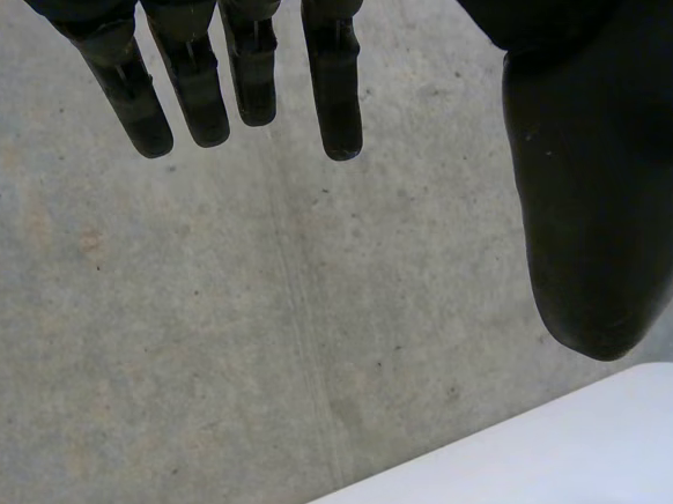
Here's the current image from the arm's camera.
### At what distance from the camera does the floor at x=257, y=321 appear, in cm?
62.9 cm.

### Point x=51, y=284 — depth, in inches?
21.6 in.

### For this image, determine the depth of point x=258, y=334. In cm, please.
62.7 cm.

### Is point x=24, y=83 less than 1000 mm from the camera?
Yes.

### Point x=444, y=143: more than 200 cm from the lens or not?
No.

